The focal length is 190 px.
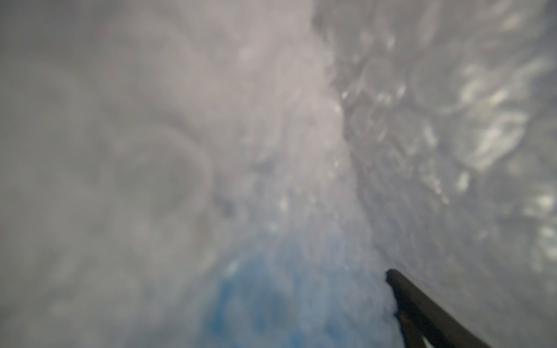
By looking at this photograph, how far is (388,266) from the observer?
0.185 m

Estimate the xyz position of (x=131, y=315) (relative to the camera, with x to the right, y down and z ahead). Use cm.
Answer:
(-9.0, 8.2, 11.8)

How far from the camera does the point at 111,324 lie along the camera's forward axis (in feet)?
0.381

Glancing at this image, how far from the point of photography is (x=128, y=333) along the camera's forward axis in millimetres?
60

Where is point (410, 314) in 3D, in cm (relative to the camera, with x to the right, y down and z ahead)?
(5.0, 5.2, 7.5)

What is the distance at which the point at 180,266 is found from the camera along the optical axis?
12.7 centimetres

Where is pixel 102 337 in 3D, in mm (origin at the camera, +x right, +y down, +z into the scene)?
(-104, 91, 114)

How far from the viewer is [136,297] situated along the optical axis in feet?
0.391

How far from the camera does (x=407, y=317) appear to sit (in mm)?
78

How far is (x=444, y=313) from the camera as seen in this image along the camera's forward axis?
2.62 inches

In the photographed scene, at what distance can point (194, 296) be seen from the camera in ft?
0.423

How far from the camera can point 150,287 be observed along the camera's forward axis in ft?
0.399
